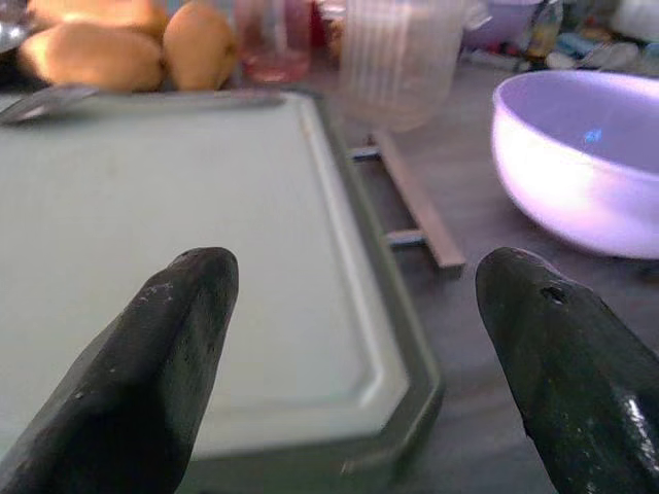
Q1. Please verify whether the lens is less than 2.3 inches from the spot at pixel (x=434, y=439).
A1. nope

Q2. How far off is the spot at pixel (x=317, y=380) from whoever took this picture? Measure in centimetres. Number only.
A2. 13.1

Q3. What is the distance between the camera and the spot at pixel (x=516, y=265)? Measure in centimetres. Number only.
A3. 8.9

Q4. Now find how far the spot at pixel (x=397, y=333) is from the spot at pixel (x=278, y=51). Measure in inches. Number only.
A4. 12.9

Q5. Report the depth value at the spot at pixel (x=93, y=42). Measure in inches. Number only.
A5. 11.9

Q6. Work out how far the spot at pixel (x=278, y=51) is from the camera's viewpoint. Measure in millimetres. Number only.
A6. 387

